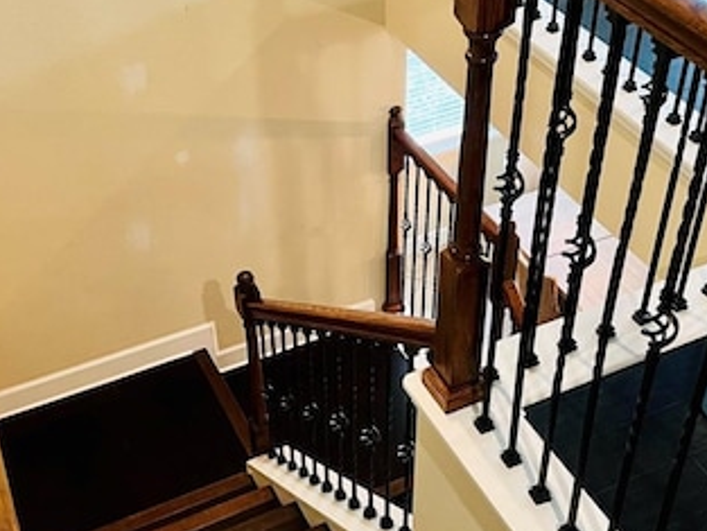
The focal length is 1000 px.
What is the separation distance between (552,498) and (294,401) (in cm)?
273

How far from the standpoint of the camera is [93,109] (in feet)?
13.7

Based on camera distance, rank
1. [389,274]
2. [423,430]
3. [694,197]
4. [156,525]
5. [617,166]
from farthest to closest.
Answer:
[389,274]
[156,525]
[617,166]
[423,430]
[694,197]

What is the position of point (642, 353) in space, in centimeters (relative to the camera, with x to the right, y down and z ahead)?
(63, 19, 221)

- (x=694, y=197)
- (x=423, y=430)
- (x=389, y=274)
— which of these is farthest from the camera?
(x=389, y=274)

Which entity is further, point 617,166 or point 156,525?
point 156,525

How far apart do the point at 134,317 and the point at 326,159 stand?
1213 mm

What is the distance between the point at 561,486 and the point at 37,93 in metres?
2.93

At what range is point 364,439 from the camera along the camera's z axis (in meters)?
3.46

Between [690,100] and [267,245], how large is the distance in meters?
3.04

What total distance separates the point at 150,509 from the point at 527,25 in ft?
10.9

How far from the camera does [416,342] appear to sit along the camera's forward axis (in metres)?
2.39

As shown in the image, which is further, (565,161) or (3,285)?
(3,285)

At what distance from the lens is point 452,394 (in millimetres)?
2023

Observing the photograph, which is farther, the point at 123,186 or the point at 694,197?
the point at 123,186

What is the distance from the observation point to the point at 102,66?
410 centimetres

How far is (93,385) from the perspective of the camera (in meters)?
4.91

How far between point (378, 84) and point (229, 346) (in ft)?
5.06

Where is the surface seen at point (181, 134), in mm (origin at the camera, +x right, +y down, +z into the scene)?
(-760, -578, 4424)

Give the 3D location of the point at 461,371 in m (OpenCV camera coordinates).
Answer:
(0.22, 0.21, 2.00)

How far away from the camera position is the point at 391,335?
2546mm

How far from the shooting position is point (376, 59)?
4.76 meters

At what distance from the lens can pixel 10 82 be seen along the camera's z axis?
3.96 metres
